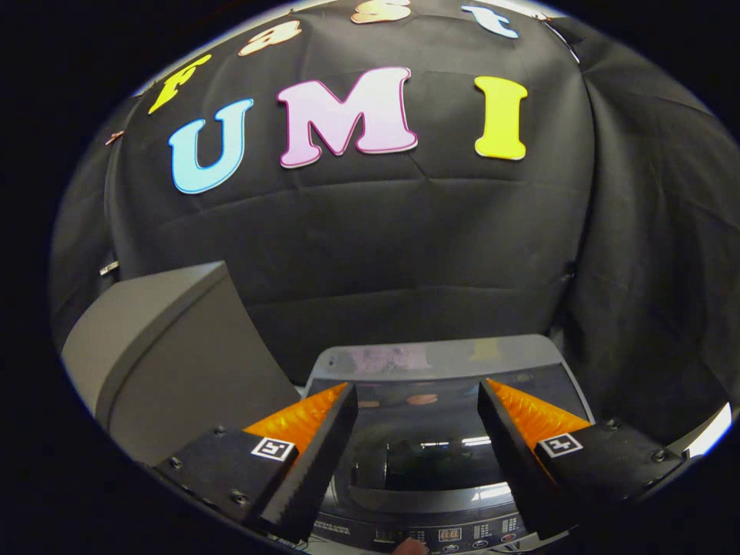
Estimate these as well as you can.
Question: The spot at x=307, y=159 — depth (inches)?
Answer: 23 inches

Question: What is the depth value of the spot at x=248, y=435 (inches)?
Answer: 3 inches

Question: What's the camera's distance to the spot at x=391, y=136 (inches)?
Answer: 21 inches

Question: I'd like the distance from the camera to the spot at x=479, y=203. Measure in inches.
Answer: 24 inches

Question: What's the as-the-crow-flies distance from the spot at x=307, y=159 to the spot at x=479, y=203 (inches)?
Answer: 19 inches

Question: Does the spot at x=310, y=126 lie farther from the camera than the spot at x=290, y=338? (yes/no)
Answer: no

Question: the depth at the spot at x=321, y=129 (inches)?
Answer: 21 inches

